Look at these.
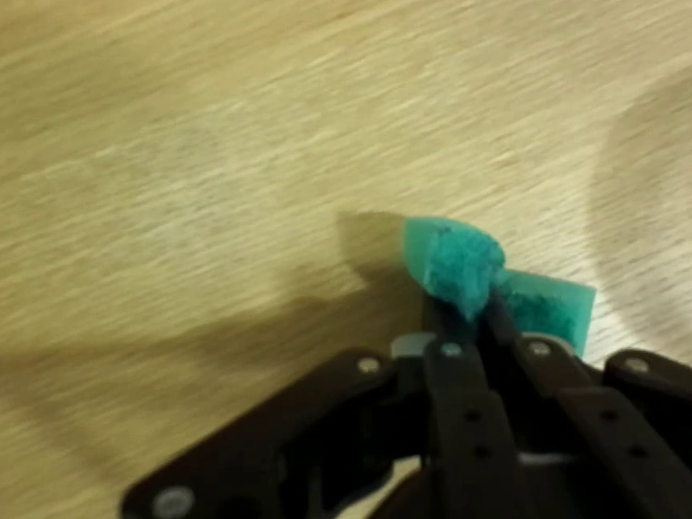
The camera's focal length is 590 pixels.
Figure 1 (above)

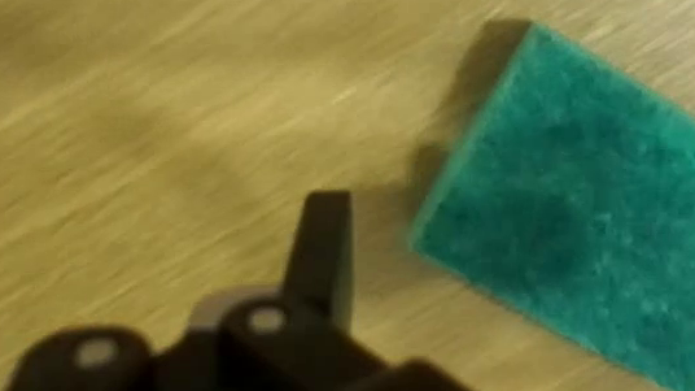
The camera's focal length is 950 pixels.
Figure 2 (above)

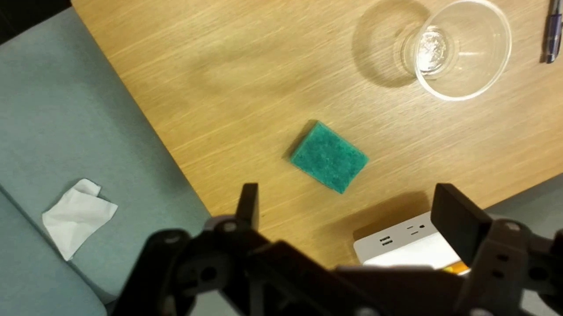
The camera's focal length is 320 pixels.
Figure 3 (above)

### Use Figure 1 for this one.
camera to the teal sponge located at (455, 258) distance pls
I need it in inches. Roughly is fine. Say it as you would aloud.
Six inches.

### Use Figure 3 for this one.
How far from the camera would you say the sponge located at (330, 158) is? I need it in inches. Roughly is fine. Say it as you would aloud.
Sixteen inches.

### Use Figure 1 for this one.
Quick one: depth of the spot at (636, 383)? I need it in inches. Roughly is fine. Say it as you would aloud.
Four inches.

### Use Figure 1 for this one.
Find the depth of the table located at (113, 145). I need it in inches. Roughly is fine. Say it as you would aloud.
Seven inches.

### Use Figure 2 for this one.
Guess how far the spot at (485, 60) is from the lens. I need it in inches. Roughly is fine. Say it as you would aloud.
Nine inches.

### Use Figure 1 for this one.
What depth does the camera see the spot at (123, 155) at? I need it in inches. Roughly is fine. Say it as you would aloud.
Seven inches.

